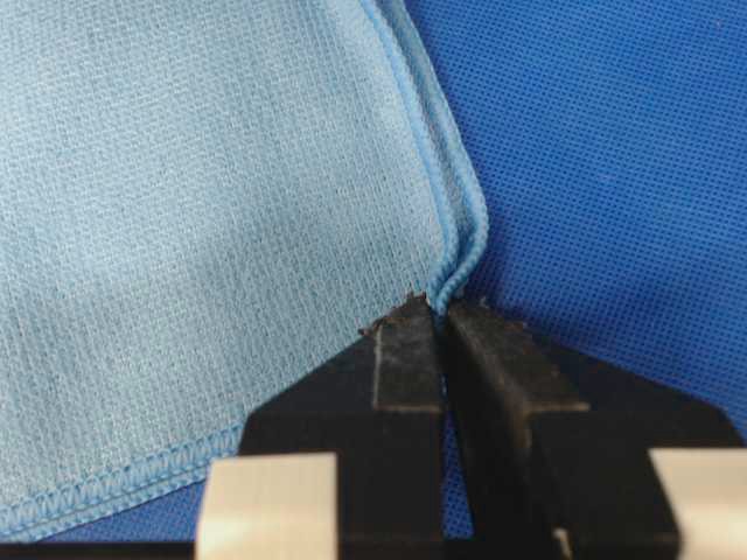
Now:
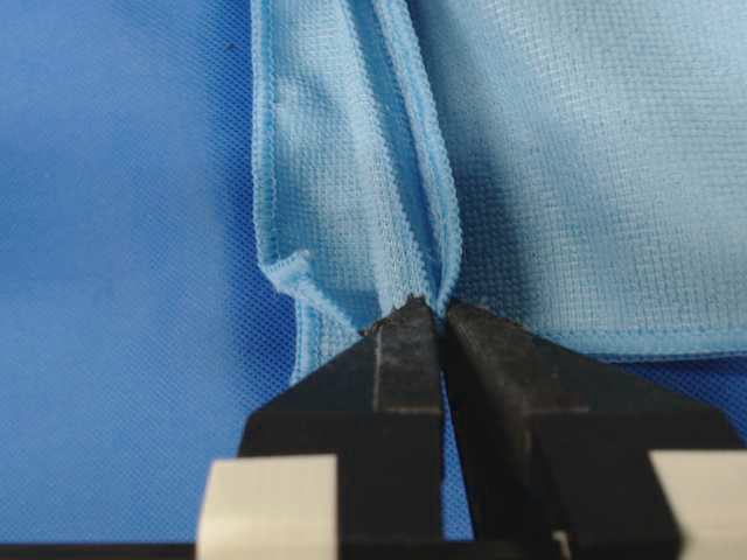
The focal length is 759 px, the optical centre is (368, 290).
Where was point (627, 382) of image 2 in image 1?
on the gripper
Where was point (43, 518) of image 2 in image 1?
out of view
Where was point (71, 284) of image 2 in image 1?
out of view
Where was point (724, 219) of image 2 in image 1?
out of view
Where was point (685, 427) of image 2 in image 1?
on the gripper
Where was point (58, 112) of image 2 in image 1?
out of view
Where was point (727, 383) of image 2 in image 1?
out of view
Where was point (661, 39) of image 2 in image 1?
out of view
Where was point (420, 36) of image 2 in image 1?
out of view
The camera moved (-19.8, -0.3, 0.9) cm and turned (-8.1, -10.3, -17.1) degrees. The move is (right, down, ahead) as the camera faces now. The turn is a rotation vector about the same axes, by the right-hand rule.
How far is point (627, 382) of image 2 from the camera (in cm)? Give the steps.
In image 1: it moves with the camera, so can't triangulate
Depth ≈ 10.0 cm
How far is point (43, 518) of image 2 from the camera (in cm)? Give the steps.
In image 1: out of view, so can't triangulate
Depth ≈ 19.7 cm
